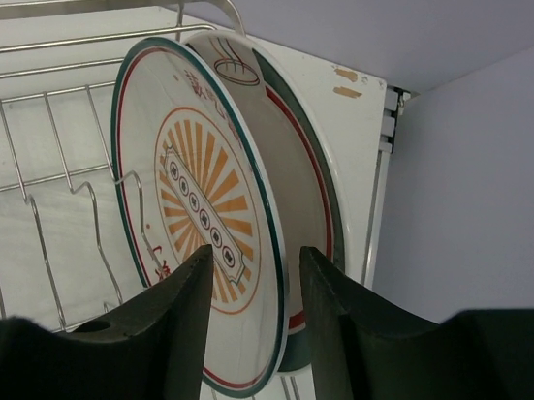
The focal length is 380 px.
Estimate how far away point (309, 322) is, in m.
0.117
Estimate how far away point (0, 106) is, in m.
0.284
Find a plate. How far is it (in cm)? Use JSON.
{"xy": [181, 134], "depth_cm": 21.5}
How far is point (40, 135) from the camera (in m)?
0.292
